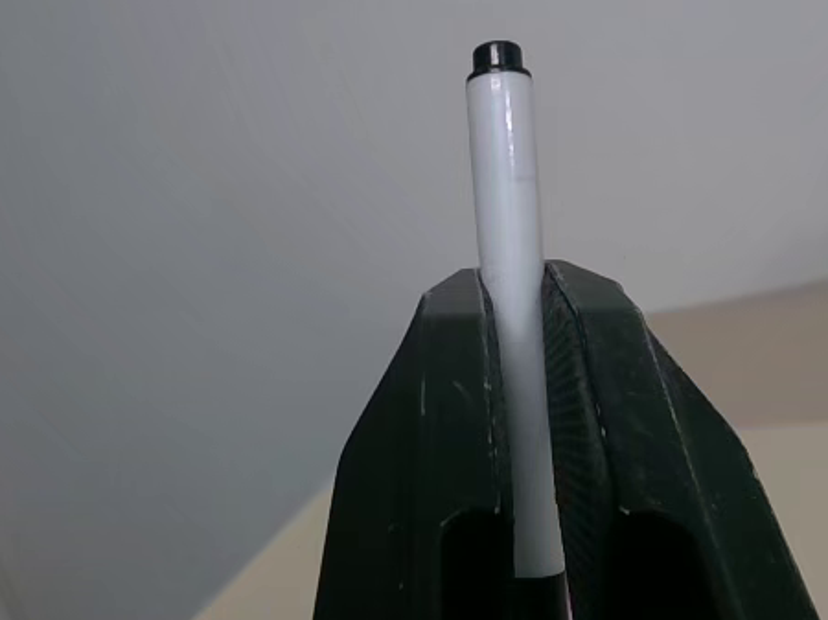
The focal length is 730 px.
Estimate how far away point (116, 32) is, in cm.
75.0
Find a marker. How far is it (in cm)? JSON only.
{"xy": [512, 317], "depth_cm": 9.1}
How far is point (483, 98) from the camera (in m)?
0.103
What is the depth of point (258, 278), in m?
0.754
